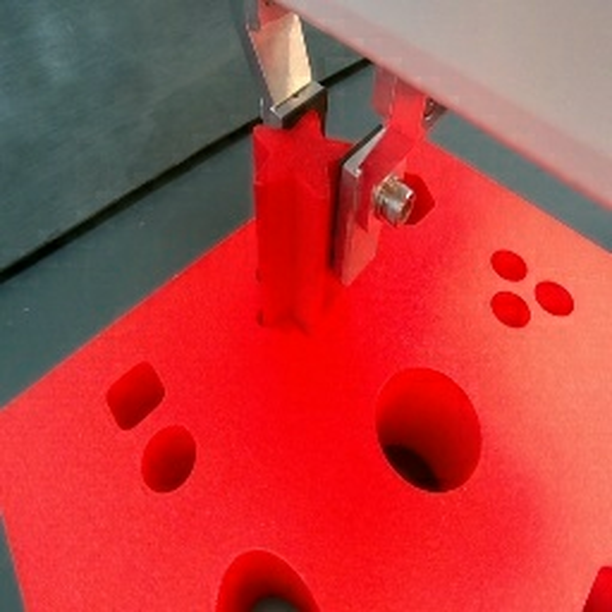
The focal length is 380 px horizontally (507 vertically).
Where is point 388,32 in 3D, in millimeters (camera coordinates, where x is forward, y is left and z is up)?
(76, -18, 42)

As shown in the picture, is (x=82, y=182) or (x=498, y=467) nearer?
(x=498, y=467)

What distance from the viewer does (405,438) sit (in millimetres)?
160

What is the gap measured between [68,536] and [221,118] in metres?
0.26

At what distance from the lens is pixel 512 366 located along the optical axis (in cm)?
14.0

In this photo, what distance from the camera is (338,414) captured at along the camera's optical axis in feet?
0.43

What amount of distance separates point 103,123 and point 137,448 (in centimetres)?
20.9

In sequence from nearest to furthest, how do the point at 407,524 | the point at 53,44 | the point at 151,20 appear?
the point at 407,524, the point at 53,44, the point at 151,20

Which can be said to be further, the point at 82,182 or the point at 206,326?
the point at 82,182

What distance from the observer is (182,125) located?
291mm

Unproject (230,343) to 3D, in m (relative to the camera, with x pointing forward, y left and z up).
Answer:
(0.149, 0.027, -0.010)

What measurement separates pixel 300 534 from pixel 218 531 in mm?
25

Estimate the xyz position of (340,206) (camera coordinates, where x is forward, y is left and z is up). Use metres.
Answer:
(0.122, -0.014, 0.025)

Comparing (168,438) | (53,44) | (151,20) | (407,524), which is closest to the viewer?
(407,524)

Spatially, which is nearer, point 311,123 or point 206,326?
point 311,123

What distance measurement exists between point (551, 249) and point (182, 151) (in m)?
0.25

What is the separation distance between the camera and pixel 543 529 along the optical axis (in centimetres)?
11.3

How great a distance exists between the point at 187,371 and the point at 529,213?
16.7cm

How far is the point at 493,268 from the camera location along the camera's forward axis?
0.17 meters

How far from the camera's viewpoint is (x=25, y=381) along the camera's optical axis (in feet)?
0.67

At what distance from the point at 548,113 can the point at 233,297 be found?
0.12 metres

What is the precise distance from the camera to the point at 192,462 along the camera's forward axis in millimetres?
139

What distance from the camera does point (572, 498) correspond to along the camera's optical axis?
0.12 m
